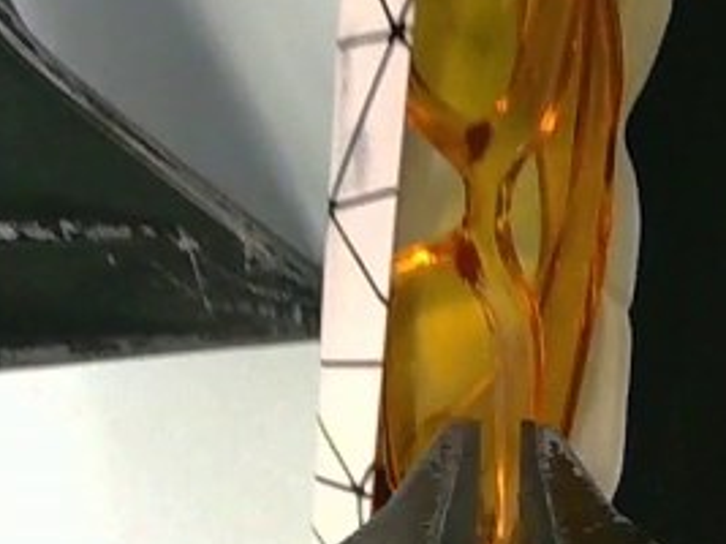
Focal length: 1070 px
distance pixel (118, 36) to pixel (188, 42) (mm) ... 22
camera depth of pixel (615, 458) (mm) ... 178
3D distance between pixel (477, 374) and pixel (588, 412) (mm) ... 20
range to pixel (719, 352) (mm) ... 171
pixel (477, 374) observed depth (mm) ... 179
